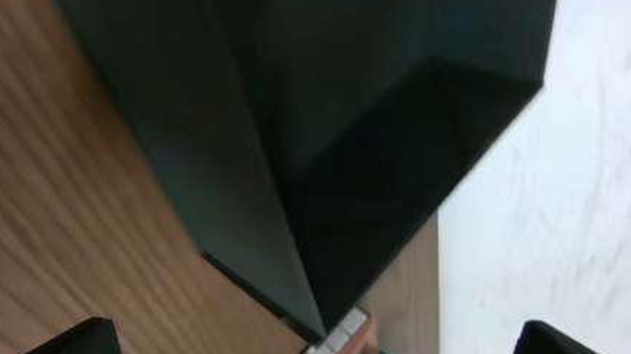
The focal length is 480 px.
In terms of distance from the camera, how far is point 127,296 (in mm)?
209

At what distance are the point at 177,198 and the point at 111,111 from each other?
0.149 ft

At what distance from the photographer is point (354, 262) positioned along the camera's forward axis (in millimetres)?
208

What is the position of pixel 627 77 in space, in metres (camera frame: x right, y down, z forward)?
(0.182, -0.058, 0.276)

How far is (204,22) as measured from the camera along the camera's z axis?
0.100 m

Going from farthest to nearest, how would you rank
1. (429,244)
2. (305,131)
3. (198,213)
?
1. (429,244)
2. (305,131)
3. (198,213)

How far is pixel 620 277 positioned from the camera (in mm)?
373

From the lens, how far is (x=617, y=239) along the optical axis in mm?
353

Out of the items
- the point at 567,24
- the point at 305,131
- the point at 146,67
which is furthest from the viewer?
the point at 567,24

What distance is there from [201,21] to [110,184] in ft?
0.345

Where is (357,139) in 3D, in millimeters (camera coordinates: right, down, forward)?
(24, -22, 270)

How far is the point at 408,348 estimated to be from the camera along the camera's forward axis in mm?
545

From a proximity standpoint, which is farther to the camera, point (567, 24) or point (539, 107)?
point (539, 107)

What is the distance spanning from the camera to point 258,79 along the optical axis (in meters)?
0.215

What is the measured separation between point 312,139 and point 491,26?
0.122 metres

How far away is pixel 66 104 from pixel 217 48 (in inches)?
3.29

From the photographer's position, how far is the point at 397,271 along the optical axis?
430mm

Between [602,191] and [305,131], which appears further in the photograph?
[602,191]

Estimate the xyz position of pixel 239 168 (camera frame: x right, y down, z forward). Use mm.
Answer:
(-22, -2, 135)

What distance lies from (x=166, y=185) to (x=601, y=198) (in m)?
0.303

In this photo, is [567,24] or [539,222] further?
[539,222]

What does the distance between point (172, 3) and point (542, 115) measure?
0.964ft

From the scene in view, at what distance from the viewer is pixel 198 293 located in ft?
0.800
